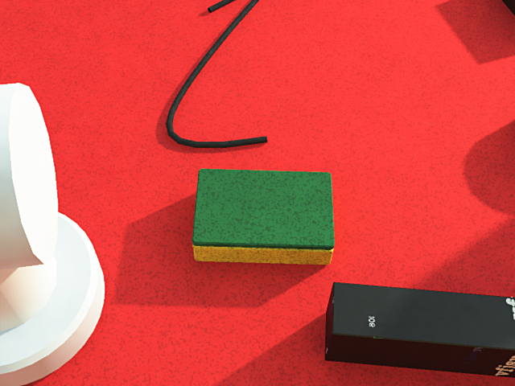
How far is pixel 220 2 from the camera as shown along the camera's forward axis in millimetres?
672

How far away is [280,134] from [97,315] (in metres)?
0.224

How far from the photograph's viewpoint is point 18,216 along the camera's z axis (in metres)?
0.323

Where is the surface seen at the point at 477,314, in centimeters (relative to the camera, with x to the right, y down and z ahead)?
(14.5, 8.0, 43.3)

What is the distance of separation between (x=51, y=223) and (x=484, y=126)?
0.392 m

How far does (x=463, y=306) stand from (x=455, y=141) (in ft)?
0.630

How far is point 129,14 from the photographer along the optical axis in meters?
0.667

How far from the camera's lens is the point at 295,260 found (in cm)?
50.3

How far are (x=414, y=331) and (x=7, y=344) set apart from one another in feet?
0.876

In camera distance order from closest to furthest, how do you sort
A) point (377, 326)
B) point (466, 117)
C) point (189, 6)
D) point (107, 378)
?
point (377, 326) → point (107, 378) → point (466, 117) → point (189, 6)

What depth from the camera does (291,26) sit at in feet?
2.168

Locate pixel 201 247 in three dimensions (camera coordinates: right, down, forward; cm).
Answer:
(-4.2, 4.1, 49.0)

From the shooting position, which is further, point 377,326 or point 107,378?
point 107,378

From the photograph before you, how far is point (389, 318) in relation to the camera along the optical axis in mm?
430

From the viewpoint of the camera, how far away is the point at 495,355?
1.407 feet

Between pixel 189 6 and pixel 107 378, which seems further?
pixel 189 6

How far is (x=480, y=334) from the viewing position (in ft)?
1.394

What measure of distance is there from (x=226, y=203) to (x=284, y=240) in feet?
0.177

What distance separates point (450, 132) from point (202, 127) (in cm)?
22.2

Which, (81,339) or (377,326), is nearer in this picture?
(377,326)

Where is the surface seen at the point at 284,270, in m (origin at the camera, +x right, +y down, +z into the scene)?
(0.021, 0.060, 0.505)

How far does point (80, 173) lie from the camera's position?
21.84 inches

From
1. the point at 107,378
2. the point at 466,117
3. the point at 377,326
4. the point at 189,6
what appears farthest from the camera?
the point at 189,6
